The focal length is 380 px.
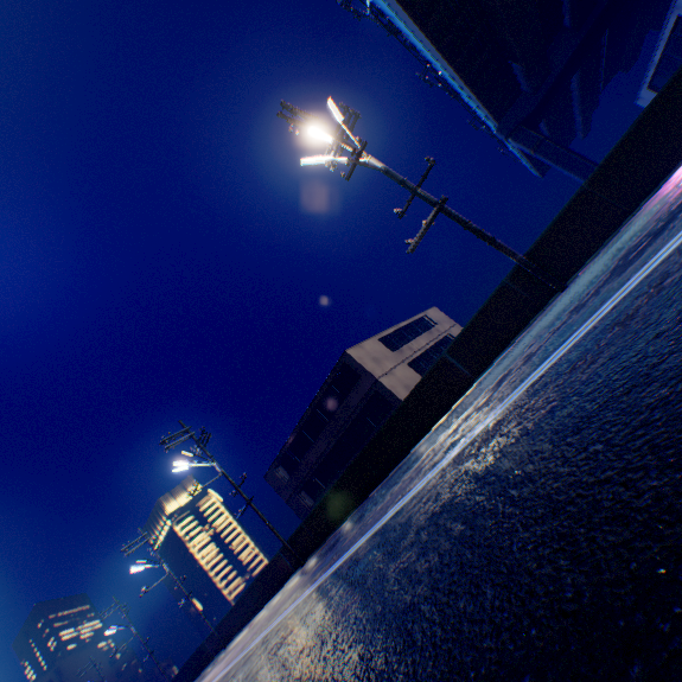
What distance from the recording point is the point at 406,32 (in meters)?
23.2

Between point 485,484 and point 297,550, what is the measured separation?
18.9 meters

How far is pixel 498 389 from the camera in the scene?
551 cm

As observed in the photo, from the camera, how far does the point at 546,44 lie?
35.0m

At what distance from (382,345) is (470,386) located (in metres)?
17.8

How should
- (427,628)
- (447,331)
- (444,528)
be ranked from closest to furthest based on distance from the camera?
(427,628) → (444,528) → (447,331)

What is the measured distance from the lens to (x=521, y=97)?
38.7 meters

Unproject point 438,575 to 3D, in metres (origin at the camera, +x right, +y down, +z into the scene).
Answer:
(0.47, 1.14, 1.84)

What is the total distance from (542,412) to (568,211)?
30.2ft

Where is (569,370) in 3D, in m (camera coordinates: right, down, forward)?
(1.64, 0.21, 2.78)

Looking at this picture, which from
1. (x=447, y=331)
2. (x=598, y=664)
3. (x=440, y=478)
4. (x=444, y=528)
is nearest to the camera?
(x=598, y=664)

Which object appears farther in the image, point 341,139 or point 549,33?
point 549,33

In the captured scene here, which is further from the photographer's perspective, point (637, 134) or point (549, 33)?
point (549, 33)

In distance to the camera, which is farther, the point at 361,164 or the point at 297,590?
the point at 361,164

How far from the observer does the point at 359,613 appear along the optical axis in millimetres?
2524

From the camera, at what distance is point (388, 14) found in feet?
70.5

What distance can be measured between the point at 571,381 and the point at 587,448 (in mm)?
1135

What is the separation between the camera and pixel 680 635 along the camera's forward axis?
0.66 m

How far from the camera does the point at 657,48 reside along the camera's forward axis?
70.2 ft

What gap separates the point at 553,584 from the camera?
3.47ft

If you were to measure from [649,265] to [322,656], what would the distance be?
154 inches

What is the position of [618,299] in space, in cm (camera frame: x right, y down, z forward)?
(231, -35, 325)

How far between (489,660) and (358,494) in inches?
608
